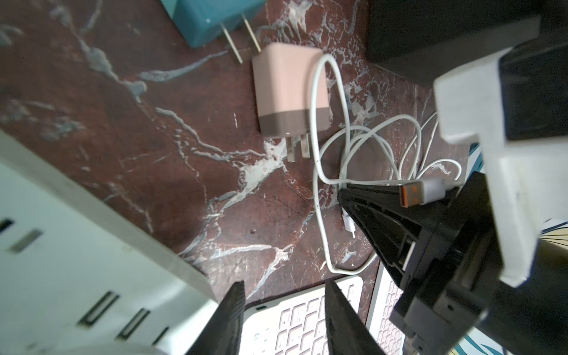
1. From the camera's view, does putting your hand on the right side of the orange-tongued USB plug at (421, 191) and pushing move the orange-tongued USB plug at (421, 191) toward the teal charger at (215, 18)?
yes
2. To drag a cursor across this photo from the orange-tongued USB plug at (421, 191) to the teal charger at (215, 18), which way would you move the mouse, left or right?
left
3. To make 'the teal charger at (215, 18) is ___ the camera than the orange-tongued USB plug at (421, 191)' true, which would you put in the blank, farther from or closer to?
closer to
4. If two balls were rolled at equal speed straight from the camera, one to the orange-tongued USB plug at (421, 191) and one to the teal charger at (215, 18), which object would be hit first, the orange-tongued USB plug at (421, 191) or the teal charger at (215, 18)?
the teal charger
